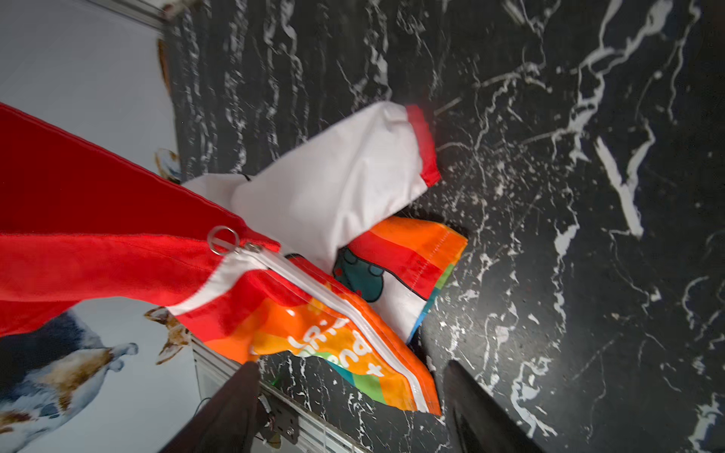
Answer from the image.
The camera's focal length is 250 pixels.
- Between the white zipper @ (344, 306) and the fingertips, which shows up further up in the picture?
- The white zipper @ (344, 306)
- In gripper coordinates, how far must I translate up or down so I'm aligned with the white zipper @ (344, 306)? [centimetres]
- Down by 6.8 cm
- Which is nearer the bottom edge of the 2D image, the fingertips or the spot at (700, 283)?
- The fingertips
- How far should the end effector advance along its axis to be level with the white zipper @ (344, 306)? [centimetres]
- About 10.9 cm
